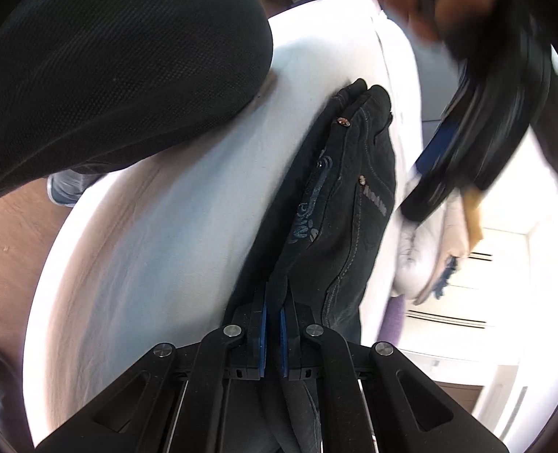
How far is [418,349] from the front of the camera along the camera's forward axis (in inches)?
75.90

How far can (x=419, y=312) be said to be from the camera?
2132 millimetres

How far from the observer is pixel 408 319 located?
2.178 m

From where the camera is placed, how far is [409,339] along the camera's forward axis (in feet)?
6.720

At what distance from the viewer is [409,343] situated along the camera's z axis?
2027 mm

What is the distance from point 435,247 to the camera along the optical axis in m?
1.024

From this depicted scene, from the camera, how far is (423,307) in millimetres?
2128

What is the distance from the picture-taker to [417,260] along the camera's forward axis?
1.041 meters
